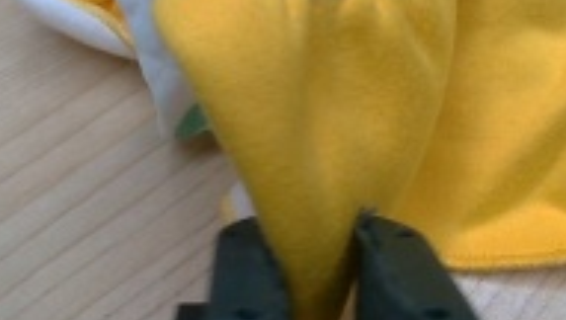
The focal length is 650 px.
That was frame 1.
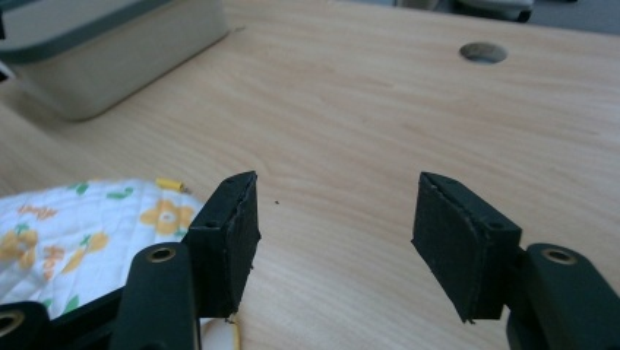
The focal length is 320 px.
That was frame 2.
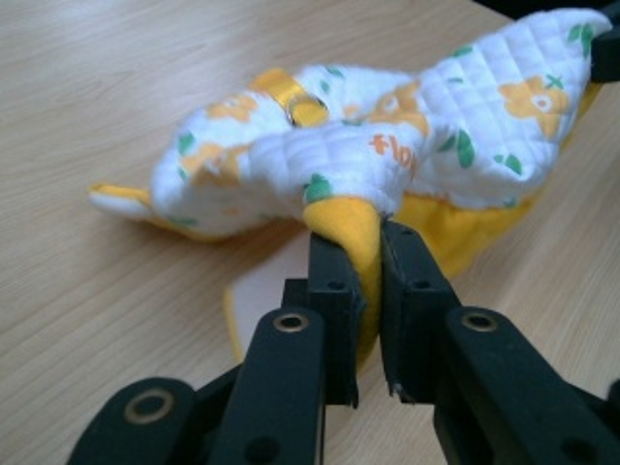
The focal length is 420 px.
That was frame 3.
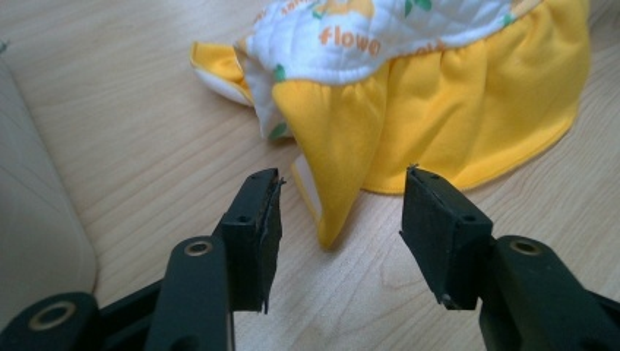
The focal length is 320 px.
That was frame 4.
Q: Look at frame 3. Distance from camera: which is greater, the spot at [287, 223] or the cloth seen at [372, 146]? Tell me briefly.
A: The spot at [287, 223] is further away.
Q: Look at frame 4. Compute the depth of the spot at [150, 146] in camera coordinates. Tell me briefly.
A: 19.0 cm.
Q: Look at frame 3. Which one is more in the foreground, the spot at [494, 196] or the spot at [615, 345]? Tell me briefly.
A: Pretty sure it's the spot at [494, 196].
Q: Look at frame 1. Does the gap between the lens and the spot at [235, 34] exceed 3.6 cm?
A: yes
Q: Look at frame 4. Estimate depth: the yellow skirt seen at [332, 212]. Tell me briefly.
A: 13.4 cm, roughly.
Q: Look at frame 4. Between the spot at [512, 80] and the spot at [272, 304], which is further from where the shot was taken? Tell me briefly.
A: the spot at [512, 80]
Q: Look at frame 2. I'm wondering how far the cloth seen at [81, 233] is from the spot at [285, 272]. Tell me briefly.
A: Somewhere around 12.0 cm.
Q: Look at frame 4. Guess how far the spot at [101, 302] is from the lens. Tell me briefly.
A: Its depth is about 14.0 cm.
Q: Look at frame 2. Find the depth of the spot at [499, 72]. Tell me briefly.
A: Maybe 32.7 cm.
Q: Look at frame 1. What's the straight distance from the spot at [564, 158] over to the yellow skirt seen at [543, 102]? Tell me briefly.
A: Looks like 1.3 cm.
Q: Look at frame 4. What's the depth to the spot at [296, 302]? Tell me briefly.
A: The depth is 13.6 cm.
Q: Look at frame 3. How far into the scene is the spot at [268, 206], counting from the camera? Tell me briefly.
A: The depth is 17.5 cm.
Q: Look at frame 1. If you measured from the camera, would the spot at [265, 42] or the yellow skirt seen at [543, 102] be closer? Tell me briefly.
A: The spot at [265, 42] is in front.
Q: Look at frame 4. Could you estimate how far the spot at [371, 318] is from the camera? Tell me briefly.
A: It's about 13.1 cm away.
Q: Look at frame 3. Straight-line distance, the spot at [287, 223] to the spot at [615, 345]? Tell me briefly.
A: About 19.7 cm, straight-line.
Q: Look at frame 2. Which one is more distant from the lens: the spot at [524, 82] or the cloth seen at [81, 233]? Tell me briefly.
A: The spot at [524, 82] is deeper.
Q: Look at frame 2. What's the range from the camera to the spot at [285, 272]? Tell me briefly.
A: Estimated at 20.7 cm.
